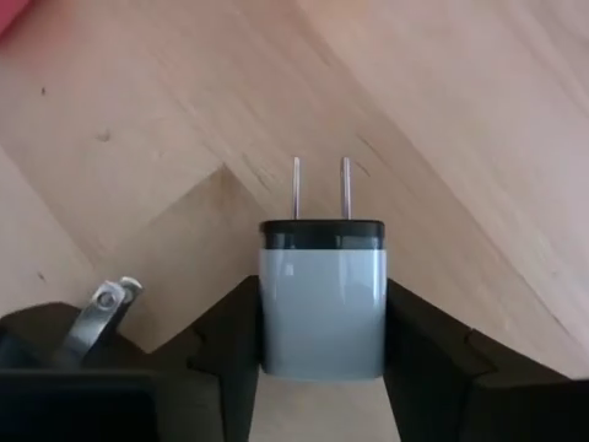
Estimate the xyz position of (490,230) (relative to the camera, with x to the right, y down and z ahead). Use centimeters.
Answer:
(5.7, 0.3, 11.9)

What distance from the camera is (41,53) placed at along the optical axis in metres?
0.12

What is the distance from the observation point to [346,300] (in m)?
0.08

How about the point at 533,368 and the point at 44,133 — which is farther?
the point at 44,133

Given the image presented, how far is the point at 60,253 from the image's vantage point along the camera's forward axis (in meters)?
0.11

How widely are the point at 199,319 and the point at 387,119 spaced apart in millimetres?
80

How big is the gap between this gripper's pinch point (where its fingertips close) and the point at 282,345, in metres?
0.03

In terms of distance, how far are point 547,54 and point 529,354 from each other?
0.298 feet

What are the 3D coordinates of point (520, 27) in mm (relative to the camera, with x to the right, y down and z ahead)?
(70, -60, 125)

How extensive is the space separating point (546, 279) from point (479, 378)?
76mm

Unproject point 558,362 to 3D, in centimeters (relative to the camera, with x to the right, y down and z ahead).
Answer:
(7.6, 4.1, 11.6)

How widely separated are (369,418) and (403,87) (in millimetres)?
96

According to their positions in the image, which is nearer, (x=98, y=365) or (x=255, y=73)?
(x=98, y=365)

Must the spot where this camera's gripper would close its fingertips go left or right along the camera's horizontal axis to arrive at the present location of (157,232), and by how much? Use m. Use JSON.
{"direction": "left", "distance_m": 0.045}

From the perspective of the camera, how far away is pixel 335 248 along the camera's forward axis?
85 millimetres

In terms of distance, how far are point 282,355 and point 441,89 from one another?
0.298 ft

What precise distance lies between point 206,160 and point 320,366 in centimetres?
6.5

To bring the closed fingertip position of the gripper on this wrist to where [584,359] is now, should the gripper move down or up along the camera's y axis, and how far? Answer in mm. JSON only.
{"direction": "down", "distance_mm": 20}

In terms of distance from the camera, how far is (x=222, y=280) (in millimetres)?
112

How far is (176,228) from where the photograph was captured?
11.3 centimetres

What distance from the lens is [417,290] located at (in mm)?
116

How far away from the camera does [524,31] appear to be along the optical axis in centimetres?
12.5

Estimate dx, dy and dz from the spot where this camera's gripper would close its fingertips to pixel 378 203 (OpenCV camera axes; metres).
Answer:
(0.019, -0.025, 0.008)

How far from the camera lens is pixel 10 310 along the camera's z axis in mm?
108
